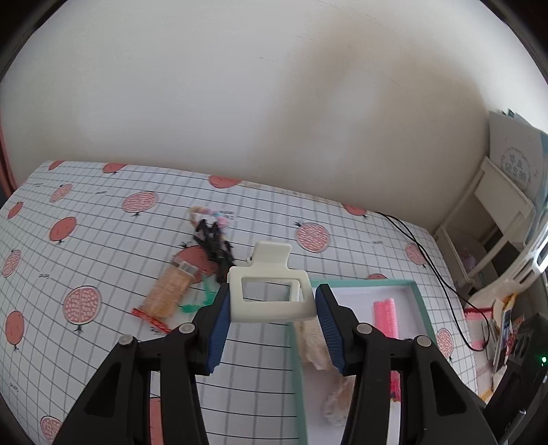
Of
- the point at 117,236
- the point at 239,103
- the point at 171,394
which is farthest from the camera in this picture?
the point at 239,103

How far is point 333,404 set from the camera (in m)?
0.162

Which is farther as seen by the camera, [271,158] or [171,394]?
[271,158]

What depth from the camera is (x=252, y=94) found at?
0.334 meters

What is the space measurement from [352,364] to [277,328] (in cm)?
18.8

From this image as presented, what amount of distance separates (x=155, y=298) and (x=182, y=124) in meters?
0.357

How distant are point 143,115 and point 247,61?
10.06 inches

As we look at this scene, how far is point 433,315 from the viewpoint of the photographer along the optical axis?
0.947 ft

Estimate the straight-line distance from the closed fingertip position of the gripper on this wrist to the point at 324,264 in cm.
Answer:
20.6

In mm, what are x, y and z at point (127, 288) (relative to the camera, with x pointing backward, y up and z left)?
(-221, -69, 190)

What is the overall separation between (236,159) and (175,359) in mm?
432

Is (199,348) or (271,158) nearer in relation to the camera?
(199,348)

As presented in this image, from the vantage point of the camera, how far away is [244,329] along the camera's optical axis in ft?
0.749

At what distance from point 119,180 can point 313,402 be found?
510mm

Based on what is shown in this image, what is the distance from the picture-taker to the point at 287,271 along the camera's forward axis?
13.0 cm

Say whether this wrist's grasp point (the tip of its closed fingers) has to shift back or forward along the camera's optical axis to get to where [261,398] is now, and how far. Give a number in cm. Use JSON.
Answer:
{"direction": "forward", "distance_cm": 4.4}

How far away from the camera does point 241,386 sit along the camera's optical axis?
18.1cm

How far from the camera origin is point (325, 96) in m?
0.329

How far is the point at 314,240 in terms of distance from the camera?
351 millimetres

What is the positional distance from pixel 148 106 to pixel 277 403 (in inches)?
22.10

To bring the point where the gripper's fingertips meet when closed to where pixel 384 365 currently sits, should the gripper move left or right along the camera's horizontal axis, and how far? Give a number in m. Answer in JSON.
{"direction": "right", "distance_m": 0.038}

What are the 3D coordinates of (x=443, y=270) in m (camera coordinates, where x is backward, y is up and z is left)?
(-0.376, -0.086, -0.409)

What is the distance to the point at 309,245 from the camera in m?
0.341

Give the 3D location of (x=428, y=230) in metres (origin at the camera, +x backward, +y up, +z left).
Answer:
(-0.532, 0.015, -0.494)

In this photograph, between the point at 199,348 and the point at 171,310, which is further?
the point at 171,310

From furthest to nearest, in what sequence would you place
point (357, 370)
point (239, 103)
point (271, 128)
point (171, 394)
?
point (271, 128) > point (239, 103) > point (357, 370) > point (171, 394)

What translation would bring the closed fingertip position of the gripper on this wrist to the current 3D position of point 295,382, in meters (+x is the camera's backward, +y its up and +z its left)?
(-0.056, -0.125, -0.025)
